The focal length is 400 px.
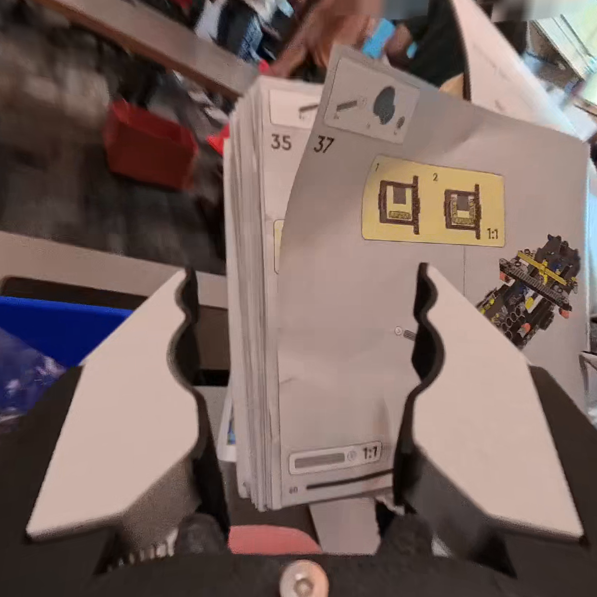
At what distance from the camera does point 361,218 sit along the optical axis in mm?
192

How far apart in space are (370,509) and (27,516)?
0.36 meters

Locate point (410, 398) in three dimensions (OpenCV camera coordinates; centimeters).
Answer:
(2.3, 2.0, 8.0)

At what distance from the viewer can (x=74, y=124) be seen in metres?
2.31

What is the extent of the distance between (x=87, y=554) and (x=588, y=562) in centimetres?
7.0

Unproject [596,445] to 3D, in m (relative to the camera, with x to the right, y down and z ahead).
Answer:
(0.053, 0.026, 0.069)

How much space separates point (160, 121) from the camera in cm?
228.7

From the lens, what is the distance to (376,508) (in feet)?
1.21

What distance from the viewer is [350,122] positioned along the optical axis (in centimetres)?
18.1

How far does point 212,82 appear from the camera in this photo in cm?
138.3

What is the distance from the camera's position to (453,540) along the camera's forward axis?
0.214ft

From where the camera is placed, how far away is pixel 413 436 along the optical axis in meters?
0.07

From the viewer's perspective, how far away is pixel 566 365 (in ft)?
0.78

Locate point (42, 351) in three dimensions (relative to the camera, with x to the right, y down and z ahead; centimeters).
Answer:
(-15.6, 3.3, 24.9)
